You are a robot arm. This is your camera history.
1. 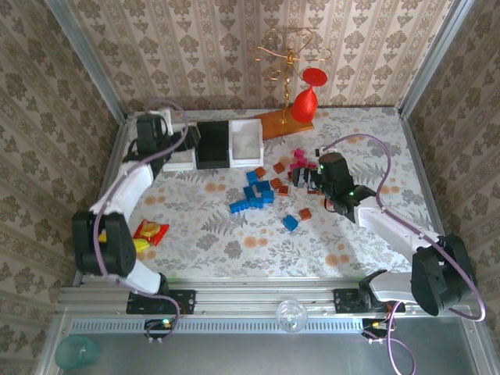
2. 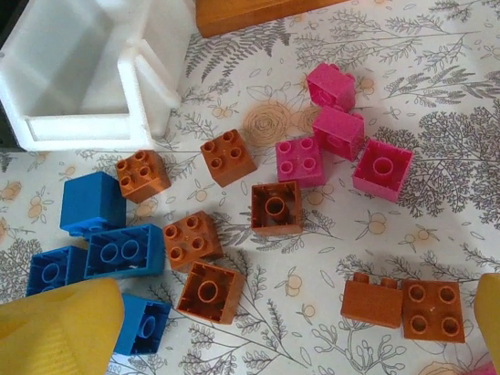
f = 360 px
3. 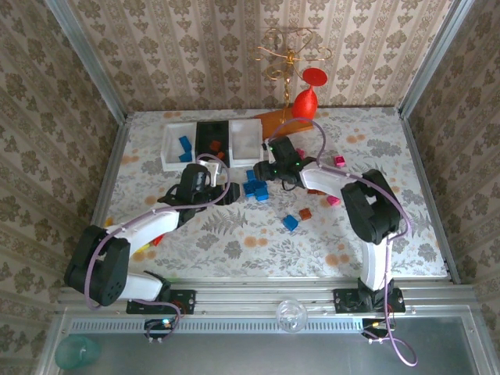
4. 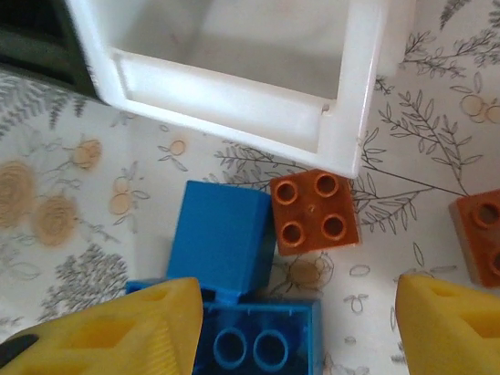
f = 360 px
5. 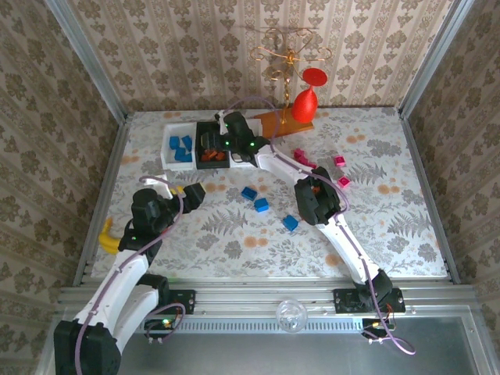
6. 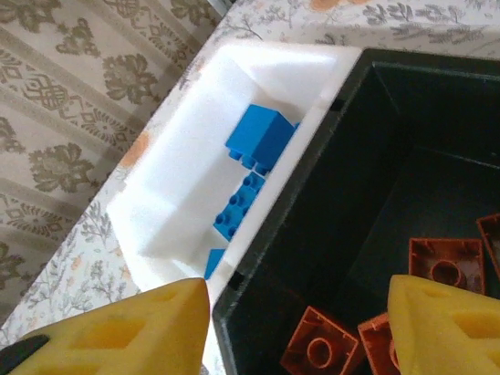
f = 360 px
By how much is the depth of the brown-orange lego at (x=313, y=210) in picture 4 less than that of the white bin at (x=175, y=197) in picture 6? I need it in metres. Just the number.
0.111
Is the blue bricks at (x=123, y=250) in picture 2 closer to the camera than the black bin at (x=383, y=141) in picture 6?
no
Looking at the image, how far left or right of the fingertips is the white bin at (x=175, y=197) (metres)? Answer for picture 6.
0.084 left
